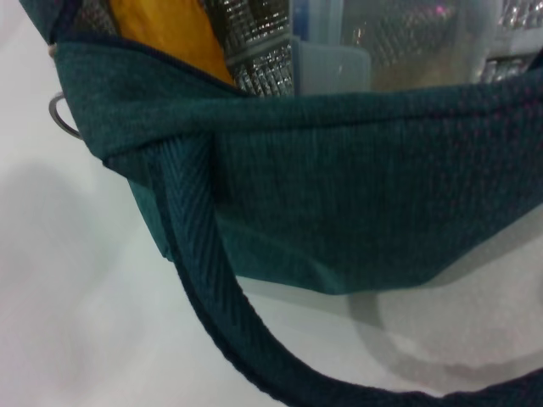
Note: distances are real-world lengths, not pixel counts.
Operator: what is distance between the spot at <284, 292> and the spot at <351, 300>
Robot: Approx. 1.4 in.
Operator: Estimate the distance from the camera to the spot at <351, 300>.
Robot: Approx. 10.1 in.
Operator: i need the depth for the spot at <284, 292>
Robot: Approx. 10.4 in.
